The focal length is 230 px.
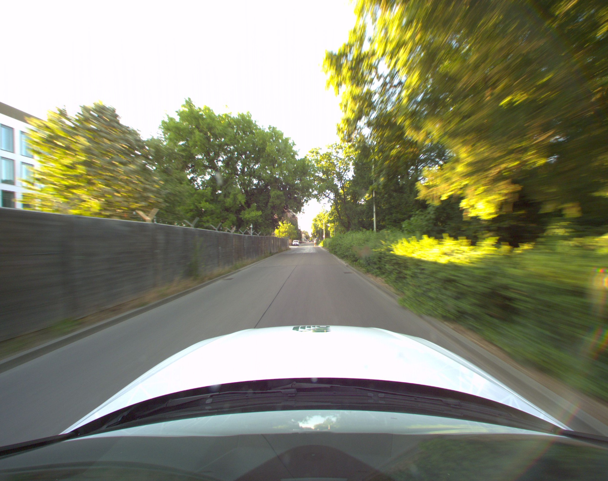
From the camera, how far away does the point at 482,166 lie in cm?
441

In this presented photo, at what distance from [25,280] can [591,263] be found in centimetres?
776

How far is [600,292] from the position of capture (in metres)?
2.02

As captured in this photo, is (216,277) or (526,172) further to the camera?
(216,277)

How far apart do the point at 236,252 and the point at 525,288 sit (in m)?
14.1

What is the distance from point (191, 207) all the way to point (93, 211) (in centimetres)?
1303

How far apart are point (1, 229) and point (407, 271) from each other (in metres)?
7.56

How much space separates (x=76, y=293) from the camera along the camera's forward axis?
457cm

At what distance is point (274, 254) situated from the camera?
27279 mm

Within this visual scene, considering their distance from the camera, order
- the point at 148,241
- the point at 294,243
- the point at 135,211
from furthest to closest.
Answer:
the point at 294,243, the point at 135,211, the point at 148,241

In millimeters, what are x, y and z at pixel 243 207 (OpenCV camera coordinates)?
(-7330, -3541, 25920)

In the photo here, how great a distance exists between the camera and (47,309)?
4.12m

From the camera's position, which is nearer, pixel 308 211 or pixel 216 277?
pixel 216 277

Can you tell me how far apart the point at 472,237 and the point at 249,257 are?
1421cm

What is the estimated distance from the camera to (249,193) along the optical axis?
29450 mm

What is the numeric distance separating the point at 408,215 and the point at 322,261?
6750mm

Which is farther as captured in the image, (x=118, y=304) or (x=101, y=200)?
(x=101, y=200)

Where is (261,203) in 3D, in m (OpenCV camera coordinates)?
(-5.25, -3.96, 25.37)

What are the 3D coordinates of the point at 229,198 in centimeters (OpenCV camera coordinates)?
(-860, -435, 2475)

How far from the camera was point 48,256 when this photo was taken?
4.14 m

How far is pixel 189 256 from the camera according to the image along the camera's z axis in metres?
8.79

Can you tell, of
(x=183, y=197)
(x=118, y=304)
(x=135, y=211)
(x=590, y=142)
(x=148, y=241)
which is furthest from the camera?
(x=183, y=197)

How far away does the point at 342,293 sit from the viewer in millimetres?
6705
